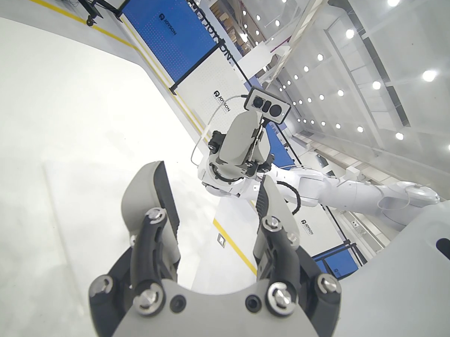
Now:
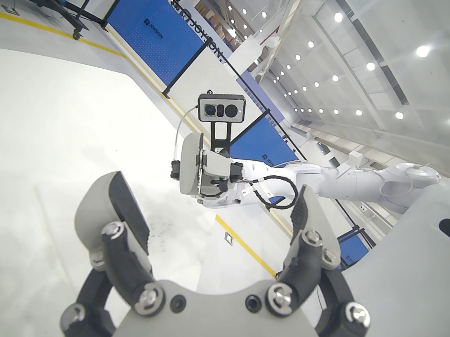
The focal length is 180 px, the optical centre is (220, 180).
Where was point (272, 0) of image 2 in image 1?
[287, 10]
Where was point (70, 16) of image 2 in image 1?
[86, 2]
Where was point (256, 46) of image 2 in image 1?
[266, 53]
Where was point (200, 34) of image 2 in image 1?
[213, 35]
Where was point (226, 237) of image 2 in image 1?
[219, 239]
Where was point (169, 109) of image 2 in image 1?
[175, 105]
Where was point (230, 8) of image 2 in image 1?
[244, 12]
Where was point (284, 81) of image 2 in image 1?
[290, 91]
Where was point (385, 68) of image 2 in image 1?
[390, 88]
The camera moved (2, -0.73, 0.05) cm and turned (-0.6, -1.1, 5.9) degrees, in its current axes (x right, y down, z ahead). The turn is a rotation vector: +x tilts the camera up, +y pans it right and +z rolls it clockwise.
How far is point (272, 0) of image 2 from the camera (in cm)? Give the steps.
Match in image 1: (287, 10)
Lens distortion: too large to triangulate
Depth by eye ~ 517.9 cm
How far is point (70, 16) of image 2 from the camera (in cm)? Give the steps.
Match in image 1: (86, 2)
Lens distortion: too large to triangulate
Depth by eye ~ 182.2 cm
